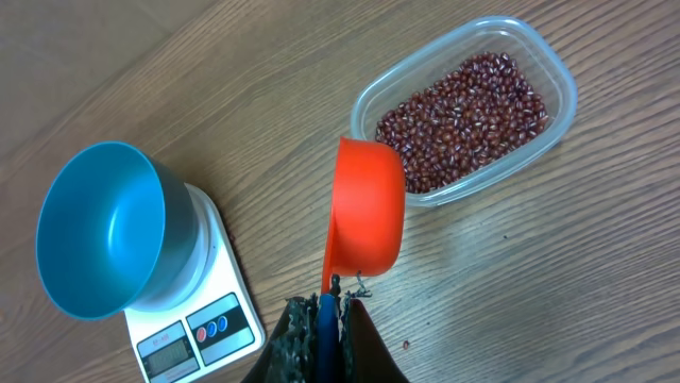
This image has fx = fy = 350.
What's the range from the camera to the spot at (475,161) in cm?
It's about 27.3 cm away.
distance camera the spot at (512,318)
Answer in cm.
Close to 28.9 cm.
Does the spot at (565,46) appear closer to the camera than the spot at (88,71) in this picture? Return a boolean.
True
